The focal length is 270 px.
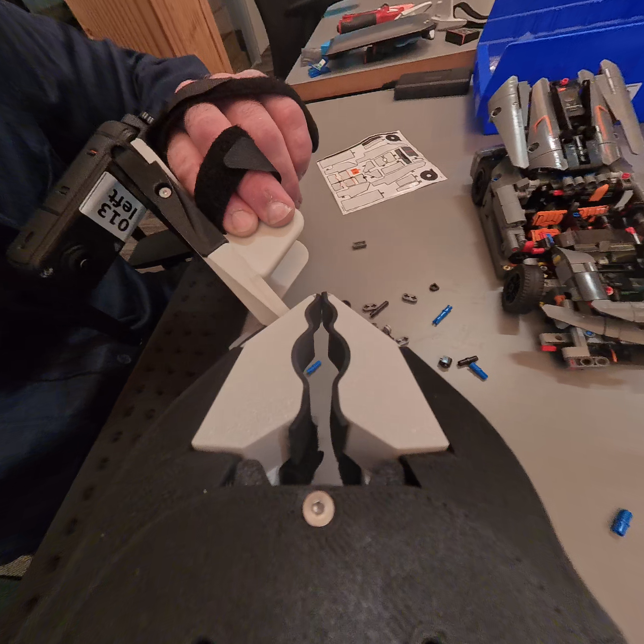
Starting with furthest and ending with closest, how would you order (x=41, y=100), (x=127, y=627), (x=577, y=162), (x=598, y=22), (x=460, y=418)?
(x=598, y=22)
(x=41, y=100)
(x=577, y=162)
(x=460, y=418)
(x=127, y=627)

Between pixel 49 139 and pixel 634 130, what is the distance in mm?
561

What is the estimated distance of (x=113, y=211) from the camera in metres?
0.181

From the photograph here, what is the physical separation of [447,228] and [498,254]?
0.074 m

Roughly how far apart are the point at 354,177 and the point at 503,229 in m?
0.238

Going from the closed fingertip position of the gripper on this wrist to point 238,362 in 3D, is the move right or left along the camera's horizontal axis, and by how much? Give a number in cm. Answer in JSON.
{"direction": "left", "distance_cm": 2.8}

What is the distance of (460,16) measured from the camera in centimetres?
59.1

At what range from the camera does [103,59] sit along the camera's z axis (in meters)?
0.289

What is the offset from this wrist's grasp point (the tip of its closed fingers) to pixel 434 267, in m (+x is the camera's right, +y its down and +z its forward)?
(0.122, -0.044, 0.142)

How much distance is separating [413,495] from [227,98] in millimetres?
203

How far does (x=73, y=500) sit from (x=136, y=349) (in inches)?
5.34

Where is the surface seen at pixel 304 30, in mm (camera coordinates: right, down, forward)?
(-61, -995, 922)

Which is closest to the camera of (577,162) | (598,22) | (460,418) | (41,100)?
(460,418)

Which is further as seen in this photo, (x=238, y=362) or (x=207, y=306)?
(x=207, y=306)

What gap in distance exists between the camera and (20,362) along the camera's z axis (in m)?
0.217

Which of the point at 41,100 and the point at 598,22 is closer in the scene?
the point at 41,100

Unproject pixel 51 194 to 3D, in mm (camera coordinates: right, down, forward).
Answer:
(-161, -76, 161)

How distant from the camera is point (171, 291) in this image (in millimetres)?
458

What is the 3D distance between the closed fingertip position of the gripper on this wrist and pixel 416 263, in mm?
190

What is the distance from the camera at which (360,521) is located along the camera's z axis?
0.048m

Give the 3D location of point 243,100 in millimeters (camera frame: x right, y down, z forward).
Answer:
(-45, -128, 156)

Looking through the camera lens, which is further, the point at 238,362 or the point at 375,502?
the point at 238,362

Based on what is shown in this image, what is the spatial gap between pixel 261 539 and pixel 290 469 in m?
0.187

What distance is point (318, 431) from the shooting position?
0.747ft

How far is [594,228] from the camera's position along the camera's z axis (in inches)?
9.59

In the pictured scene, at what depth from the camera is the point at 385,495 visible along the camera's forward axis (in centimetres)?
5.1

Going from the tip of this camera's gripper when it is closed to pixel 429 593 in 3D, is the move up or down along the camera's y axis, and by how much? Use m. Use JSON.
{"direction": "down", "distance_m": 0.055}
